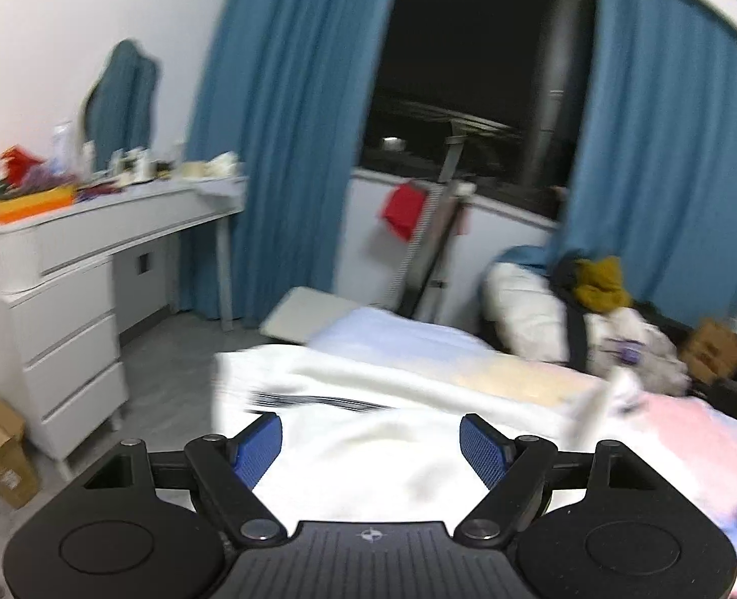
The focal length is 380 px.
Estimate depth: the spot at pixel (x=343, y=155). Give it in meters.
Answer: 1.67
Estimate depth: the spot at pixel (x=667, y=134). Give it in meters.
Answer: 1.27
Estimate depth: the spot at pixel (x=279, y=61). Give it in meters.
Answer: 1.56
Estimate depth: the spot at pixel (x=581, y=333). Give it in meters.
Answer: 1.21
